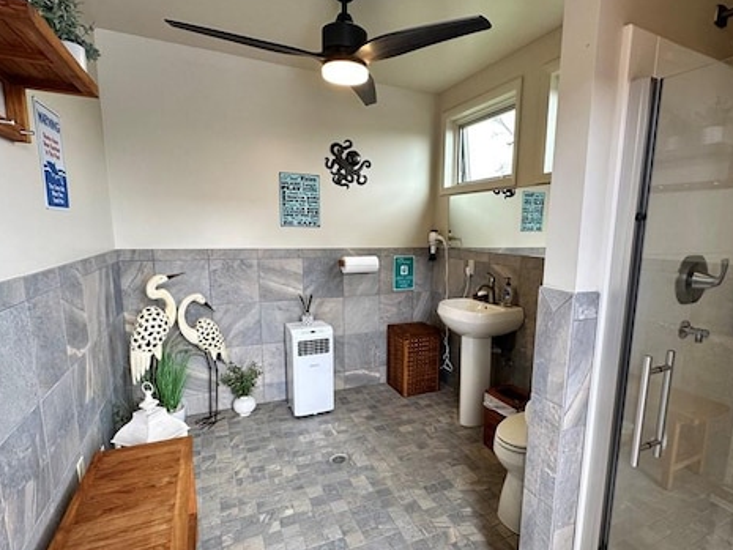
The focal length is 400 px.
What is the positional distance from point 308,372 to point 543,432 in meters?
2.06

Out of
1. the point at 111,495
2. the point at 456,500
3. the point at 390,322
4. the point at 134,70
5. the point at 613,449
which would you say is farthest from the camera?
the point at 390,322

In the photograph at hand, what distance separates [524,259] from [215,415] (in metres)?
2.54

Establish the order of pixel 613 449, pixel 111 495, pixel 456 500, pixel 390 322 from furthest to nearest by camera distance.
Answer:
pixel 390 322, pixel 456 500, pixel 111 495, pixel 613 449

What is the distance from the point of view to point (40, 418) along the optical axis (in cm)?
136

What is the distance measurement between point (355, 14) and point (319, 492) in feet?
8.62

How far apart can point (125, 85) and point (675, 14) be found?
2.99 meters

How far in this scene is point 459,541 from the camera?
173 cm

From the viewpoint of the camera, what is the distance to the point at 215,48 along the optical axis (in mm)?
2916

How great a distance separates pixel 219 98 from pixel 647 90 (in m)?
2.74

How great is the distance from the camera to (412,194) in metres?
3.58

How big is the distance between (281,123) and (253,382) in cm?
197

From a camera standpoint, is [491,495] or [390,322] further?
[390,322]

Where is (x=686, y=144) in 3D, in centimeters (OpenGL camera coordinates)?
(101, 41, -116)

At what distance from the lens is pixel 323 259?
3.36 metres

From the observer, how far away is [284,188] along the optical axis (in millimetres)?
3215

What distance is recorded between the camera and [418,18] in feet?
7.54

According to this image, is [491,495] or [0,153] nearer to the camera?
[0,153]

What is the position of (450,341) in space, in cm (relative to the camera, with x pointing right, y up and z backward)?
(78, -61, -350)

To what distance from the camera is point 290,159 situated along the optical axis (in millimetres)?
3209

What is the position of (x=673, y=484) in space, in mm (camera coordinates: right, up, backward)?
(1101, -749, -1258)

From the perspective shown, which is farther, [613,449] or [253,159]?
[253,159]

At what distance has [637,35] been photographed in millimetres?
1049
